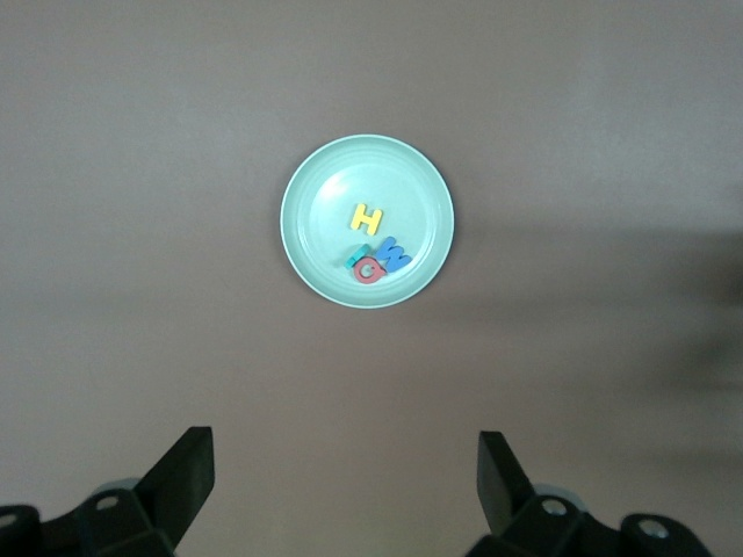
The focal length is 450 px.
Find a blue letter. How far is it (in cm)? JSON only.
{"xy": [395, 253], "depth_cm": 54.1}
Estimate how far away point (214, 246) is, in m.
0.548
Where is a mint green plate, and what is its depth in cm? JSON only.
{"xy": [308, 237], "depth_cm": 53.9}
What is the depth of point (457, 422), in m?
0.600
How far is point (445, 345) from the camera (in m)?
0.577
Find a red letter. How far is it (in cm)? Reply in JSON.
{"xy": [368, 269], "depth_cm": 54.7}
